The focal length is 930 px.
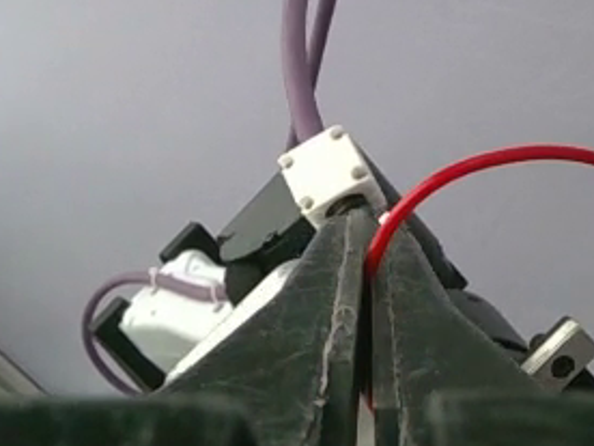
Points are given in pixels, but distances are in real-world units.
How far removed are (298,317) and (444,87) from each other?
2.591 feet

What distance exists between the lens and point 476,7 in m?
0.848

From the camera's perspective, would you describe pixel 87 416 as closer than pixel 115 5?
Yes

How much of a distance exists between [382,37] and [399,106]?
0.067m

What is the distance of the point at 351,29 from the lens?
0.853m

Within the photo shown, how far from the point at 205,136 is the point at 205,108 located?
0.026 m

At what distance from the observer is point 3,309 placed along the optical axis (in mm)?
919

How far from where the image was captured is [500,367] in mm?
86

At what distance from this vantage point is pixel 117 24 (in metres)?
0.851

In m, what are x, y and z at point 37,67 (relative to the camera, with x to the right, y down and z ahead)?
(-0.234, -0.142, 0.860)

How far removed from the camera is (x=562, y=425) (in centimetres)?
3.4

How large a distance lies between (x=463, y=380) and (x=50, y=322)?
2.878 ft

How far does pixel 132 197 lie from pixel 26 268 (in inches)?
4.73

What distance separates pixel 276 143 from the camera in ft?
2.881

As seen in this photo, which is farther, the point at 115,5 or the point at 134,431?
the point at 115,5

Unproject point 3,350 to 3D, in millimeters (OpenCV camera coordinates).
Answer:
(-276, 118, 929)

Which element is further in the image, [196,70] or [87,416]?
[196,70]

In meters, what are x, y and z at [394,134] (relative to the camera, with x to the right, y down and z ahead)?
(0.094, -0.084, 0.878)

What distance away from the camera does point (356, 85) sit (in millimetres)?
866

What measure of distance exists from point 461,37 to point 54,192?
15.98 inches

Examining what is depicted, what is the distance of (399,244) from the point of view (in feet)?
0.427
